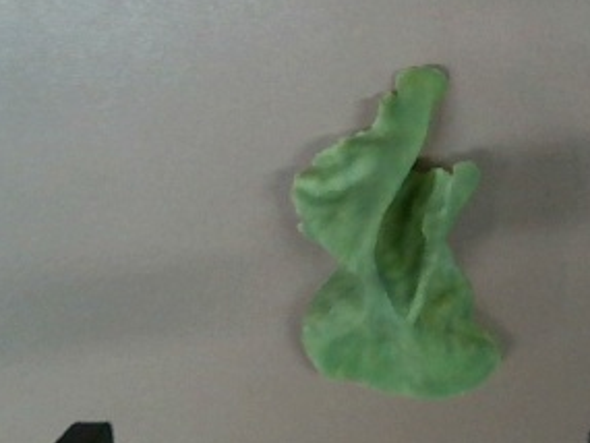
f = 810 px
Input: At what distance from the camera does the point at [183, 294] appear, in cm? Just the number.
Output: 32.4
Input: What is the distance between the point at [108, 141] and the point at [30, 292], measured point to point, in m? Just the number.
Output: 0.070
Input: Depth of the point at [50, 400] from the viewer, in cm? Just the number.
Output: 34.4
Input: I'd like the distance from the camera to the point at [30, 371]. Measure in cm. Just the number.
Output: 34.0
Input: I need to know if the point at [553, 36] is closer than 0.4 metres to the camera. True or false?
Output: true
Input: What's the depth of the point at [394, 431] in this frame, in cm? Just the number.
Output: 33.4
